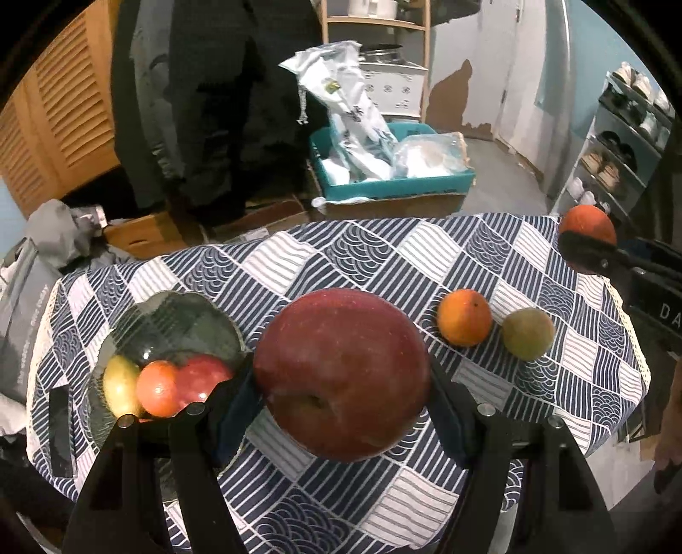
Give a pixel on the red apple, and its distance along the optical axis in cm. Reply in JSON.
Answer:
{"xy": [341, 375], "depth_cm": 8.0}

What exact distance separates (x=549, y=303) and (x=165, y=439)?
18.13 inches

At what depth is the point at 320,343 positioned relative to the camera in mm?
83

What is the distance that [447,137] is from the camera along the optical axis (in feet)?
1.492

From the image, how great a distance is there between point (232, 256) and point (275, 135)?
357 millimetres

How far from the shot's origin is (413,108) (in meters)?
0.619

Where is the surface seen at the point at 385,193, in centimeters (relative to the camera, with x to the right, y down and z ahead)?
(9.2, -18.9, 49.8)

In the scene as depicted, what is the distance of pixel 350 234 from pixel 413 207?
269 millimetres

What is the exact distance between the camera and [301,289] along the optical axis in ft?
0.992

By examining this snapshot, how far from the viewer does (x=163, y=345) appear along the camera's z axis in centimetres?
28.1

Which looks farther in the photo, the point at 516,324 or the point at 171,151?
the point at 171,151

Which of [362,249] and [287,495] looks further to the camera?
[362,249]

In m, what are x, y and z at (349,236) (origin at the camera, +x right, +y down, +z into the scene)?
(0.014, -0.069, 0.348)

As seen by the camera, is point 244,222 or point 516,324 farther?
point 244,222

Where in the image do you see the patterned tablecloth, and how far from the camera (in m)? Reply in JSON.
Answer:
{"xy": [341, 255], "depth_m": 0.337}

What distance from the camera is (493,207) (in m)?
1.020

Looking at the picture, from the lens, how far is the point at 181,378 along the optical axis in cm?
19.7

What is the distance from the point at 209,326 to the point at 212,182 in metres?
0.354

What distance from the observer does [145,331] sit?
28.4 centimetres
